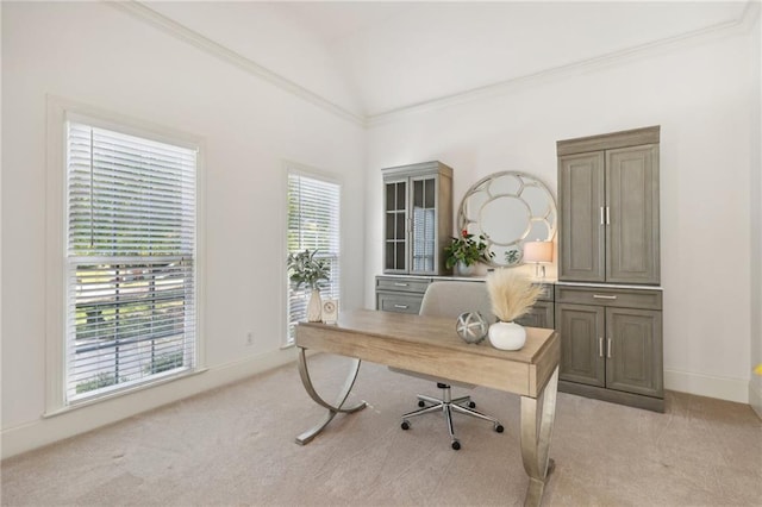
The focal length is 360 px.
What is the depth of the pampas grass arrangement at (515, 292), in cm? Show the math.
Edge pixels: (486, 289), (544, 289)
True span ≈ 27.0 cm
Span in the image = 544 - 486 = 58 px
Distance = focal length * true span / span in the image = 360 * 27.0 / 58 = 167.6 cm
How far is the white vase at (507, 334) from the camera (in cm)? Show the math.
Edge pixels: (487, 336), (526, 336)
True span ≈ 17.6 cm
Span in the image = 526 - 487 = 39 px
Distance = focal length * true span / span in the image = 360 * 17.6 / 39 = 162.5 cm
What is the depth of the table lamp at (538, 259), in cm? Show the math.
Edge pixels: (538, 240), (538, 277)
True span ≈ 35.6 cm
Span in the image = 277 - 240 = 37 px
Distance = focal length * true span / span in the image = 360 * 35.6 / 37 = 346.4 cm
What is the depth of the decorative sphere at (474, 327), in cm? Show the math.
Edge pixels: (456, 327), (488, 327)
True span ≈ 15.8 cm
Span in the image = 488 - 456 = 32 px
Distance = focal length * true span / span in the image = 360 * 15.8 / 32 = 177.8 cm
